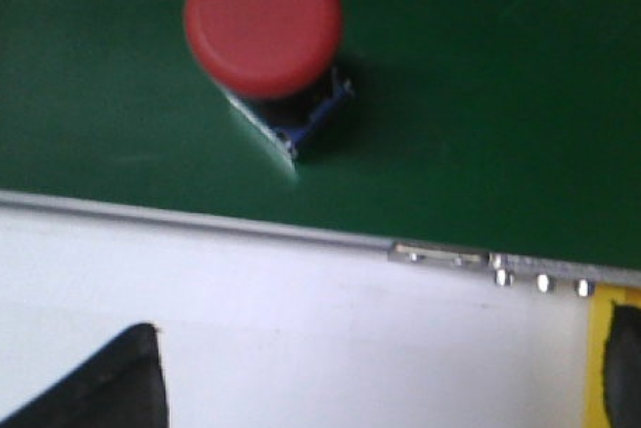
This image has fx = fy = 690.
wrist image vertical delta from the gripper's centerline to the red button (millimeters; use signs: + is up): 50
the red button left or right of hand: left
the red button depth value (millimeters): 166
